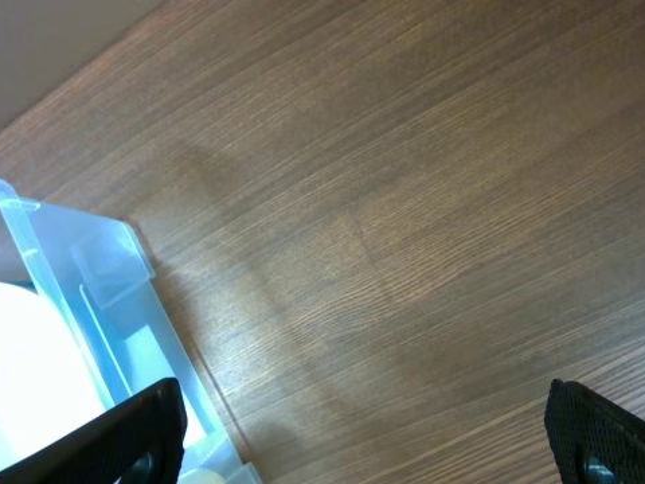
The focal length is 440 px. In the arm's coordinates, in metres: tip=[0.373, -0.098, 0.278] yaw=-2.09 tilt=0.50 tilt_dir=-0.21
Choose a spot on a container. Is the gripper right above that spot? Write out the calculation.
Container: pixel (47, 257)
Spot straight below the gripper: (433, 296)
Error right in the picture ≈ -0.271 m
Error up in the picture ≈ 0.033 m
Picture right, in the arm's axes = (cos(yaw), sin(yaw)) = (cos(-2.09), sin(-2.09)) = (-0.496, -0.868)
Picture up, in the arm's axes = (-sin(yaw), cos(yaw)) = (0.868, -0.496)
Move = error right × picture right + error up × picture up = -0.271 × (-0.496, -0.868) + 0.033 × (0.868, -0.496) = (0.163, 0.219) m
Goal = tip + move = (0.373, -0.098) + (0.163, 0.219) = (0.536, 0.121) m
Distance to move = √(0.163² + 0.219²) = 0.273 m
Lined up (within 0.02 m)? 0.273 ≥ 0.02, so no
